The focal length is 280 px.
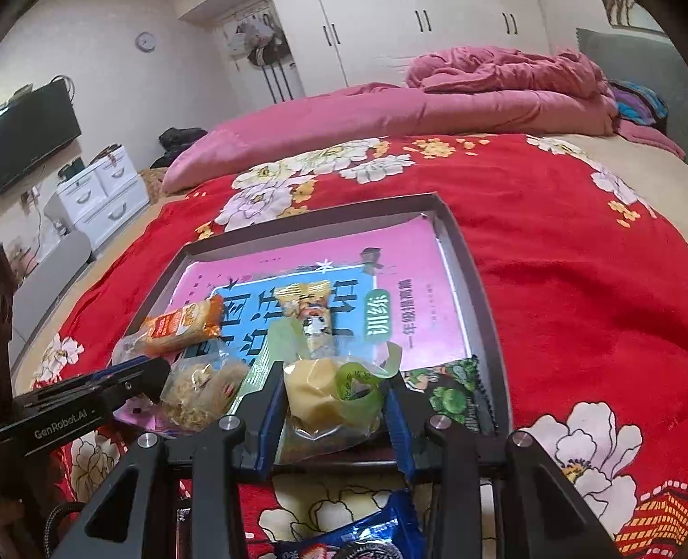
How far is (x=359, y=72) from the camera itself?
2.012m

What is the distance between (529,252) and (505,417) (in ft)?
0.479

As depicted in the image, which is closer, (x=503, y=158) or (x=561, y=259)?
(x=561, y=259)

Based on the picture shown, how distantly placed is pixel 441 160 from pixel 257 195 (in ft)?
0.933

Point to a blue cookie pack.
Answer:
(362, 548)

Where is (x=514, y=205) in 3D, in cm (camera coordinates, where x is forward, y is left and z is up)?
(24.1, -17.2, 7.7)

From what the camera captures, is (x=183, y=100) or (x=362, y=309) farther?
(x=183, y=100)

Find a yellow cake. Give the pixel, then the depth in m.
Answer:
(321,397), 0.094 m

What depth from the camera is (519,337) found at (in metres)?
0.152

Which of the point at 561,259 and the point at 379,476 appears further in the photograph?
the point at 561,259

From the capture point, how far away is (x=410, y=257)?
0.233m

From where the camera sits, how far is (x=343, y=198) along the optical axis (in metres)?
0.342

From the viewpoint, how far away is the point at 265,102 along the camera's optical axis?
9.231 feet

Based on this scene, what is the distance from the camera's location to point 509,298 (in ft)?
0.573

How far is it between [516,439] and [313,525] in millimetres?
108

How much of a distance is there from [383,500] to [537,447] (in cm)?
8.4

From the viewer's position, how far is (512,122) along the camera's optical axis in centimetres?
50.0

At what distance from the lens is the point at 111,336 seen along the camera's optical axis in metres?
0.259

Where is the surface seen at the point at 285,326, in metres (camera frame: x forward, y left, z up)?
(0.146, 0.031, -0.025)
